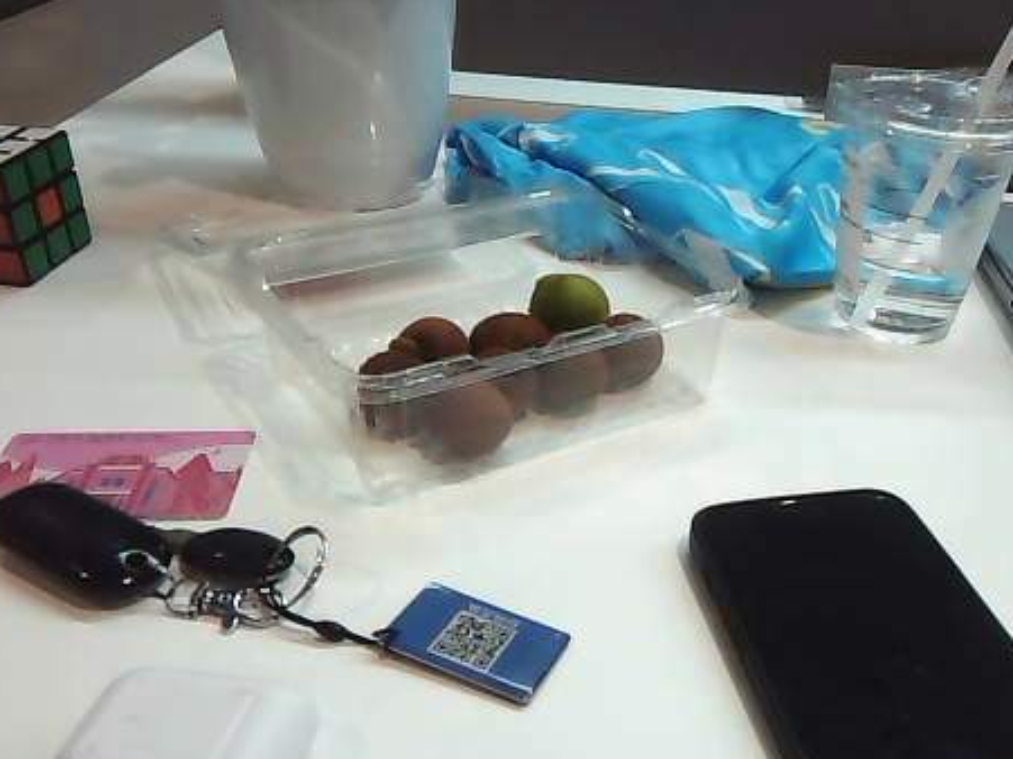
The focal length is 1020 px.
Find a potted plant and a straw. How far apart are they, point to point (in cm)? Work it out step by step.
Potted plant: at (342, 57), depth ≈ 51.6 cm
Straw: at (926, 203), depth ≈ 44.8 cm
Offset in the image plane ≈ 28.9 cm
Depth offset = 51.6 - 44.8 = 6.8 cm
Distance = sqrt(offset in the image plane^2 + depth offset^2) = sqrt(28.9^2 + 6.8^2) = 29.7 cm
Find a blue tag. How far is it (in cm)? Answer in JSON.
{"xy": [477, 641], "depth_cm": 30.3}
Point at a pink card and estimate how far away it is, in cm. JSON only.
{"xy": [117, 472], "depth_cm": 36.5}
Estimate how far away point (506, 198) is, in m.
0.54
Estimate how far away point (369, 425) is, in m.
0.34
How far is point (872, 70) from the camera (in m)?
0.74
